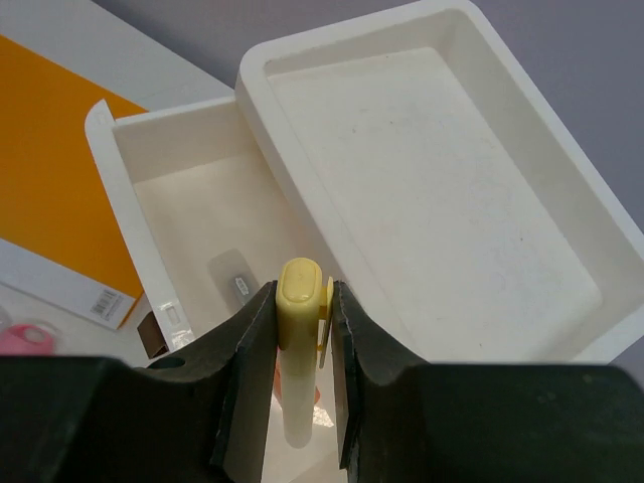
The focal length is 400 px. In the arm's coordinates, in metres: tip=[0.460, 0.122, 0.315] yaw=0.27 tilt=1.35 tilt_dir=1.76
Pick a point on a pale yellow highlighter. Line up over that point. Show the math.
Pale yellow highlighter: at (299, 342)
Where the gripper would land: (305, 291)
Offset right in the image ~ -0.004 m
Offset up in the image ~ -0.021 m
Image right, in the arm's axes = (cos(yaw), sin(yaw)) = (cos(0.27), sin(0.27)) = (0.964, 0.267)
Image up, in the arm's axes = (-sin(yaw), cos(yaw)) = (-0.267, 0.964)
Move = offset right * image right + offset up * image up = -0.004 * (0.964, 0.267) + (-0.021) * (-0.267, 0.964) = (0.002, -0.021) m
Target = tip + move = (0.460, 0.122) + (0.002, -0.021) = (0.462, 0.101) m
Length of the move = sqrt(0.002**2 + (-0.021)**2) = 0.021 m
Lined up already (within 0.02 m)? 0.021 >= 0.02, so no
